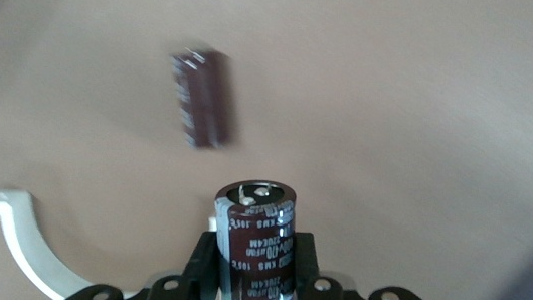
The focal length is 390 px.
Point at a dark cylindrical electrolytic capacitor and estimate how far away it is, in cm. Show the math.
Pixel: (254, 254)
Edges: (219, 252), (294, 252)
Span in the image = 294 - 219 = 75 px
Actual span ≈ 2.8 cm
Distance from the camera = focal length · actual span / span in the image = 390 · 2.8 / 75 = 14.6 cm
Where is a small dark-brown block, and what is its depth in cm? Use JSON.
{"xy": [201, 97], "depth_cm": 24.8}
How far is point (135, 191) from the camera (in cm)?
29.0
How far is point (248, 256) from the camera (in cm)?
13.9
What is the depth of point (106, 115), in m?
0.279
